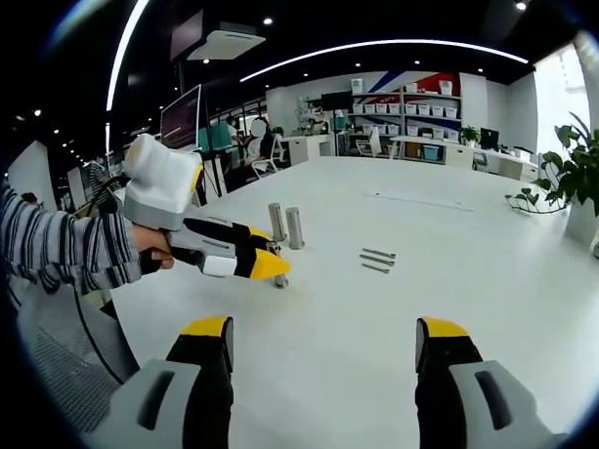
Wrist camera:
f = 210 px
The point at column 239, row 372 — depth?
5.9 in
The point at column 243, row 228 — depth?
9.5 in
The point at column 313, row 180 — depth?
27.7 in
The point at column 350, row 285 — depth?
9.4 in
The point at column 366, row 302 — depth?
8.3 in
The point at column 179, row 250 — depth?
6.4 in
